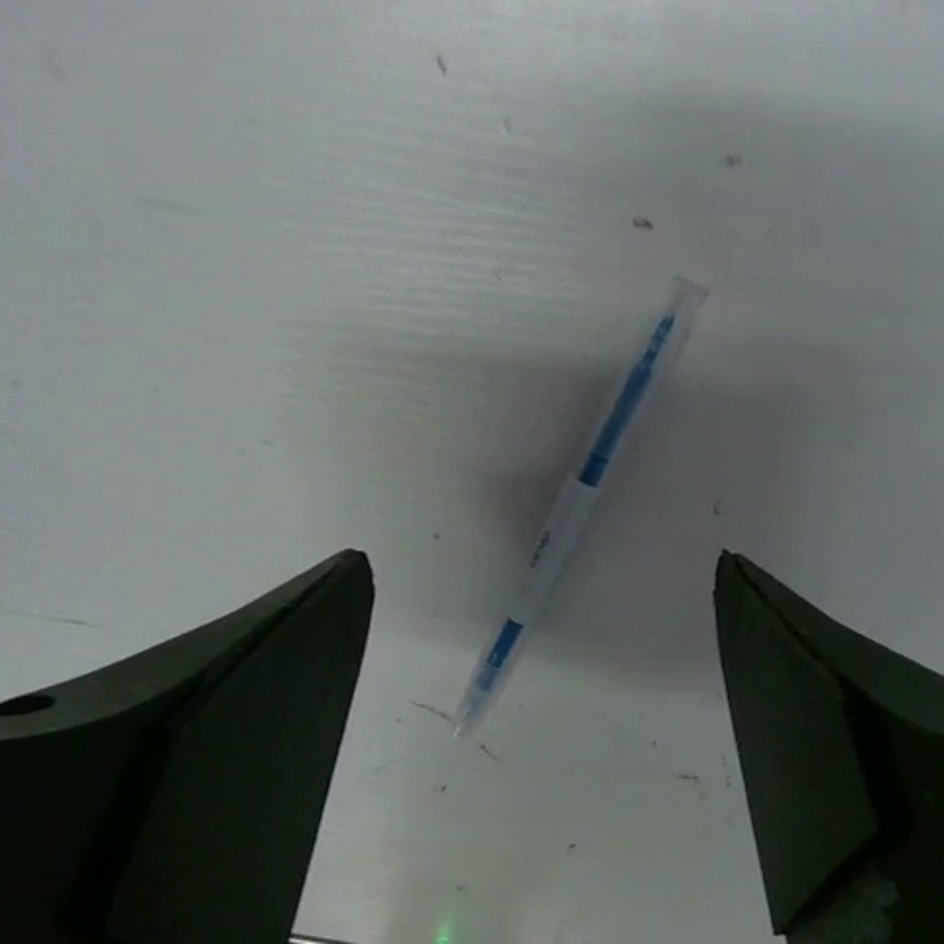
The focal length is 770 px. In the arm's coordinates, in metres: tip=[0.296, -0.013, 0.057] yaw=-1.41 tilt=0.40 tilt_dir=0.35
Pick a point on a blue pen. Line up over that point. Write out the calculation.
Blue pen: at (567, 520)
Going straight down, the gripper lands at: (566, 452)
Error right in the image ≈ 0.000 m
Error up in the image ≈ -0.019 m
Image right, in the arm's axes = (cos(yaw), sin(yaw)) = (cos(-1.41), sin(-1.41)) = (0.160, -0.987)
Image up, in the arm's axes = (-sin(yaw), cos(yaw)) = (0.987, 0.160)
Move = error right × image right + error up × image up = 0.000 × (0.160, -0.987) + (-0.019) × (0.987, 0.160) = (-0.019, -0.003) m
Target = tip + move = (0.296, -0.013) + (-0.019, -0.003) = (0.277, -0.016) m
Distance to move = √((-0.019)² + (-0.003)²) = 0.019 m
Lined up before moving (within 0.02 m)? 0.019 < 0.02, so yes
